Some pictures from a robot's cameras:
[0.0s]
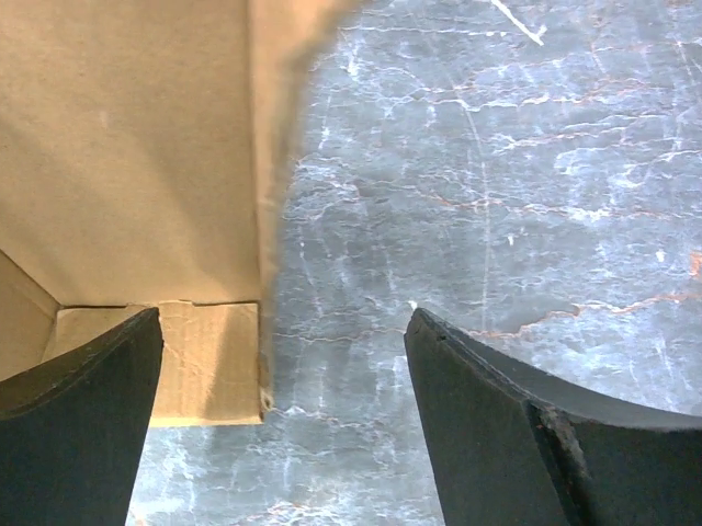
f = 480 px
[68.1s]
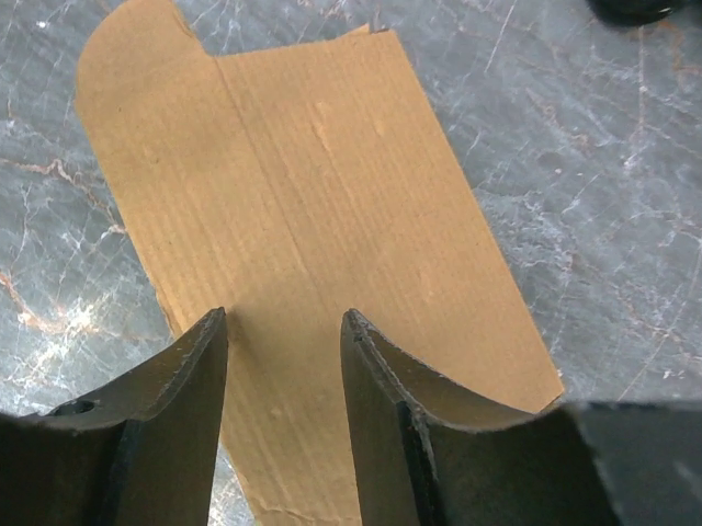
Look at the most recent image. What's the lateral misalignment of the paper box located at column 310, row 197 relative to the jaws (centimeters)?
Right 0.9 cm.
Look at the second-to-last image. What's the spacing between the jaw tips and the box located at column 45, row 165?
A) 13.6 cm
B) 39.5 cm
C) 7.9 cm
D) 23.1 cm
C) 7.9 cm
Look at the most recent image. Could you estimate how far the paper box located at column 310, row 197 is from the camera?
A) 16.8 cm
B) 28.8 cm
A) 16.8 cm
